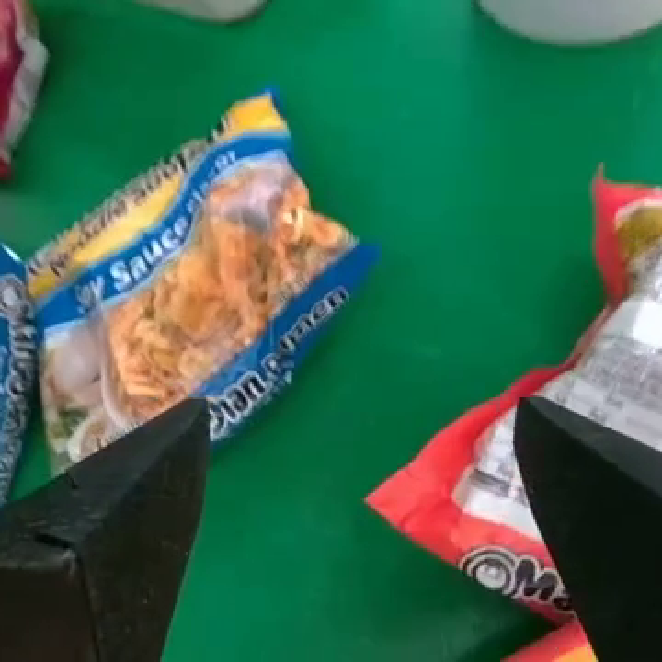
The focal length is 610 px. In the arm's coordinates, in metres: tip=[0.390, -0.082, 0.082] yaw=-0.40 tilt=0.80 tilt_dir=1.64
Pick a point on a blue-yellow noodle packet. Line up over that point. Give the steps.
Blue-yellow noodle packet: at (190, 284)
Going straight down, the gripper lands at: (446, 466)
Error right in the image: about -0.075 m
Error up in the image: about 0.059 m
Image right, in the arm's axes = (cos(yaw), sin(yaw)) = (cos(-0.40), sin(-0.40)) = (0.921, -0.389)
Image up, in the arm's axes = (-sin(yaw), cos(yaw)) = (0.389, 0.921)
Move = error right * image right + error up * image up = -0.075 * (0.921, -0.389) + 0.059 * (0.389, 0.921) = (-0.046, 0.084) m
New position = tip + move = (0.390, -0.082) + (-0.046, 0.084) = (0.344, 0.002) m
Distance to move = sqrt((-0.046)^2 + 0.084^2) = 0.096 m
Lined up already (within 0.02 m)? 0.096 >= 0.02, so no
